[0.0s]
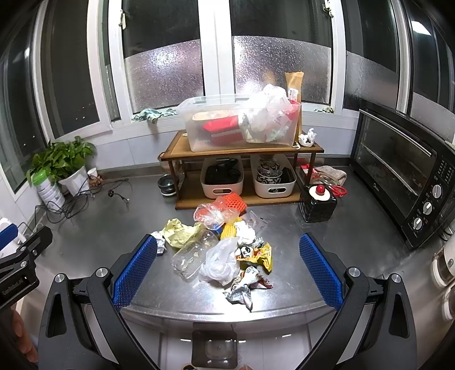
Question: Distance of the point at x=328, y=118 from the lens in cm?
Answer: Approximately 61.9 centimetres.

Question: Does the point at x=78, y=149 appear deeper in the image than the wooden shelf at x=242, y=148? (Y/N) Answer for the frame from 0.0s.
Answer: Y.

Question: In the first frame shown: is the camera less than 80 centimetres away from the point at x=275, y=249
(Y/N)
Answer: Y.

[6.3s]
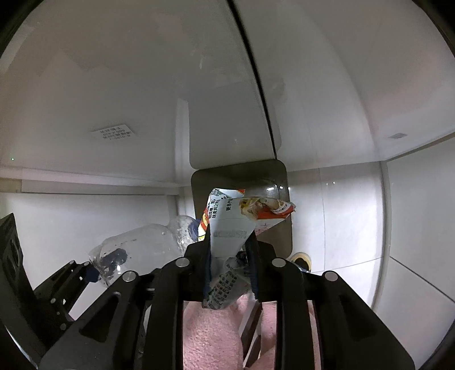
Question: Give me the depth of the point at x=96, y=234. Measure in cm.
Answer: Approximately 36.0 centimetres.

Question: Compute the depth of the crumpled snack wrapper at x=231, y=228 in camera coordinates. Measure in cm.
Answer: Approximately 10.0 centimetres.

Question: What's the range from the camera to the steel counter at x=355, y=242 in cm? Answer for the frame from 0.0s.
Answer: Approximately 40.0 centimetres.

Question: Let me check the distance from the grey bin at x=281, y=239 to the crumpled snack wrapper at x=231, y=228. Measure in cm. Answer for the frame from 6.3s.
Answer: Approximately 25.9 centimetres.

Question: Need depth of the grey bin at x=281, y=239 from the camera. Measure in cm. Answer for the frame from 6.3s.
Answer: Approximately 32.3 centimetres.

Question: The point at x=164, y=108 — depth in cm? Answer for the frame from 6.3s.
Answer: Approximately 11.0 centimetres.

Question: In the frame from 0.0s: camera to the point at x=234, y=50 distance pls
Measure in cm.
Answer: Approximately 49.9 centimetres.

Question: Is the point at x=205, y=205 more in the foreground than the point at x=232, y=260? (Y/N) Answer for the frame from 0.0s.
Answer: N.

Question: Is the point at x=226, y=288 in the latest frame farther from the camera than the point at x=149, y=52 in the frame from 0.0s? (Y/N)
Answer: N.

